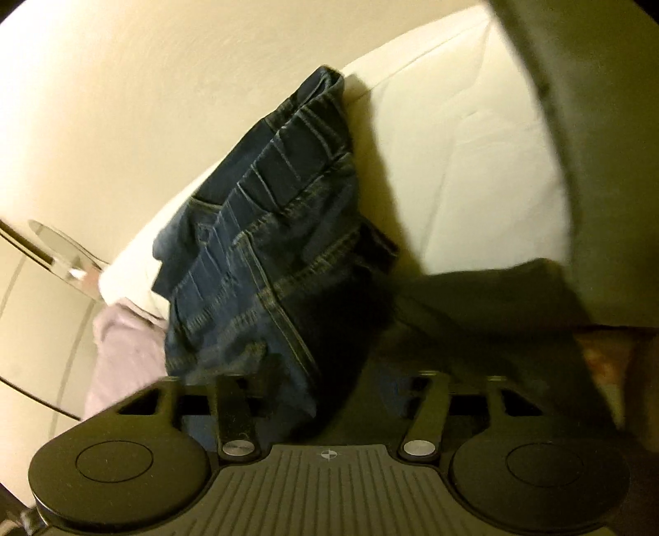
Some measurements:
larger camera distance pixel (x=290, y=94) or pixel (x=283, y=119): pixel (x=290, y=94)
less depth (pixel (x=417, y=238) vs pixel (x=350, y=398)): pixel (x=350, y=398)
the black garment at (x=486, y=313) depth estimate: 21.4 cm
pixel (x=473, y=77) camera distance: 16.7 cm
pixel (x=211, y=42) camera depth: 28.4 cm
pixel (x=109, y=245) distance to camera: 92.0 cm
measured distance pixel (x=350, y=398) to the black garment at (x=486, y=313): 11.9 cm
